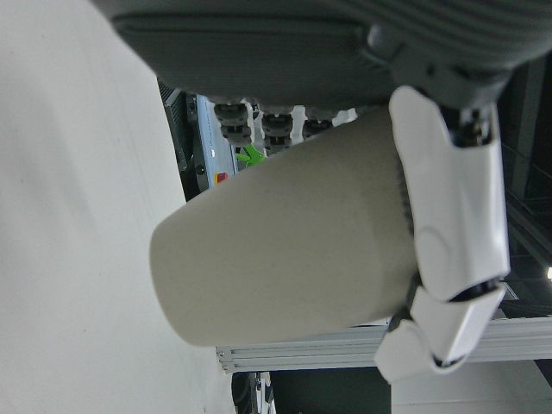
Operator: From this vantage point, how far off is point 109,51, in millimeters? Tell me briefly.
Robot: Roughly 399mm from the viewpoint.
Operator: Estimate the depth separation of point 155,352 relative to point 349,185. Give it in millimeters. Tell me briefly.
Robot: About 344mm further away.
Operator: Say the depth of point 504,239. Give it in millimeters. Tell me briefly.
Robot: I'd say 79mm.
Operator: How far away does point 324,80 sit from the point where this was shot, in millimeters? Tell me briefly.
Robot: Looks like 84mm.
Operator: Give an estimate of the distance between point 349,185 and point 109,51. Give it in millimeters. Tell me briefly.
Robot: Just about 380mm.
